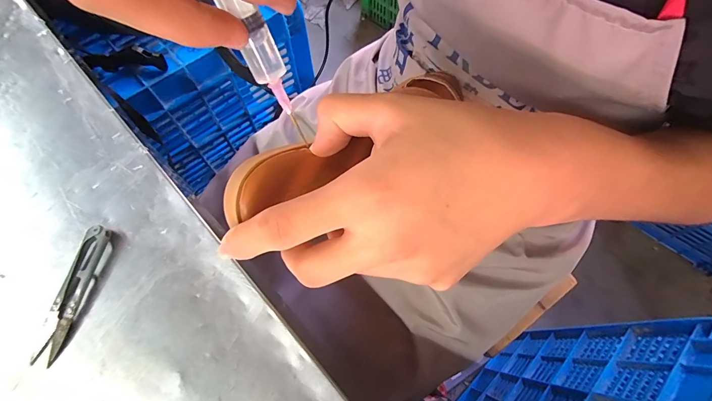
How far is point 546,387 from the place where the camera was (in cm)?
56.5

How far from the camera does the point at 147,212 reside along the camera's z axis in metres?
0.286

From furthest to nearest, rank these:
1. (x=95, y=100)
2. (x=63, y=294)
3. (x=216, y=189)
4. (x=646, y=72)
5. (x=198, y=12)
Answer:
(x=216, y=189)
(x=95, y=100)
(x=63, y=294)
(x=646, y=72)
(x=198, y=12)

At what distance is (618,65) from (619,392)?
458 mm

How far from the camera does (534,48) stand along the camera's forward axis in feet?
0.580

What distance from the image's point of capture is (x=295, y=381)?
235 mm

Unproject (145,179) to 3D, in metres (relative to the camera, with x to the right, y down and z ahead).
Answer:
(-0.186, -0.019, 0.298)

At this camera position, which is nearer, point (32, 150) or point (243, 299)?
point (243, 299)

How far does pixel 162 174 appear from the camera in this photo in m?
0.299

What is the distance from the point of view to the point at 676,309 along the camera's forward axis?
93.8cm

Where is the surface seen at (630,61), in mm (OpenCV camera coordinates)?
(129, -65, 158)

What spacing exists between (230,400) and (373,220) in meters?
0.180

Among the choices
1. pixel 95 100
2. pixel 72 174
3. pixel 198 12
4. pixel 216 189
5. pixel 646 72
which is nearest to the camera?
pixel 198 12

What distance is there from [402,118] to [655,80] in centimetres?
12.6

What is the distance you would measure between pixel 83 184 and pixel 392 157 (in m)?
0.298

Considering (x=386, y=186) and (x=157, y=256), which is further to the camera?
(x=157, y=256)

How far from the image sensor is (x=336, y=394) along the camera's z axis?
23.0cm

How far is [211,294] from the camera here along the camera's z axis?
260 mm

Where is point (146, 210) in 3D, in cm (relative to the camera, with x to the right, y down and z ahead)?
(-17.9, 0.8, 28.7)

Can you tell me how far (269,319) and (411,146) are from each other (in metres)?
0.175

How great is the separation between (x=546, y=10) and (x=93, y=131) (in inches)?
14.76

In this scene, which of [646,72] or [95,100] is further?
[95,100]

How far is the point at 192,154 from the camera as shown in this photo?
2.086ft
